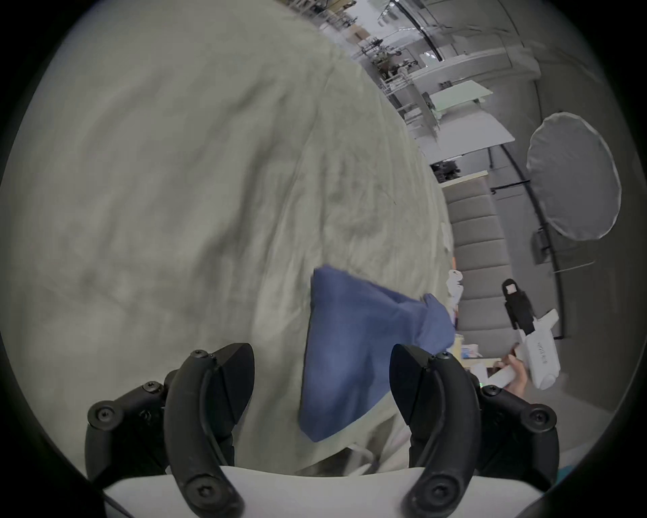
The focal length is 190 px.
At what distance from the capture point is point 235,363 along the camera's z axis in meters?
0.080

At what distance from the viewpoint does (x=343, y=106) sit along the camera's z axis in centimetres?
24.9

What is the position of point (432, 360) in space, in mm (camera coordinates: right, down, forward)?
(50, 45, 70)

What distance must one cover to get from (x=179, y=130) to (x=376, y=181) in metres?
0.259

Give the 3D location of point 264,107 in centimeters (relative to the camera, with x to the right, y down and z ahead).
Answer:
(-5.4, -13.8, 13.3)

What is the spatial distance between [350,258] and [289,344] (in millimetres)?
100

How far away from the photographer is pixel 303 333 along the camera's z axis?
0.134 m

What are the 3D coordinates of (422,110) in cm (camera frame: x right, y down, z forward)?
(164.4, -248.7, 227.9)

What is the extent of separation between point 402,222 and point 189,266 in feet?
1.091

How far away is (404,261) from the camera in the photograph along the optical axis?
301 millimetres

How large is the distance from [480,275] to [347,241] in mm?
1034

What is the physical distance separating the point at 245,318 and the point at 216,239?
0.157 feet

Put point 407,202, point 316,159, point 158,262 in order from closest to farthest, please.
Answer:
1. point 158,262
2. point 316,159
3. point 407,202

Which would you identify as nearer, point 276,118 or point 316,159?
point 276,118

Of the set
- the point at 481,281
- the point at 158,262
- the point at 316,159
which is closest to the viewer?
the point at 158,262

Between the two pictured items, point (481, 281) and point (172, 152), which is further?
point (481, 281)

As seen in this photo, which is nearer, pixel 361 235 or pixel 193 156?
pixel 193 156

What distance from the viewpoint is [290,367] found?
0.121 meters

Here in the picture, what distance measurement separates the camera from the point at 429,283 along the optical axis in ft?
1.402

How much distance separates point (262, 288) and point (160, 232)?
67 mm

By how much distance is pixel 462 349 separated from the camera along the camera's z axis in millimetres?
705

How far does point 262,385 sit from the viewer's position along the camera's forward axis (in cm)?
10.2

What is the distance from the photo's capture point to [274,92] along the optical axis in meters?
0.144
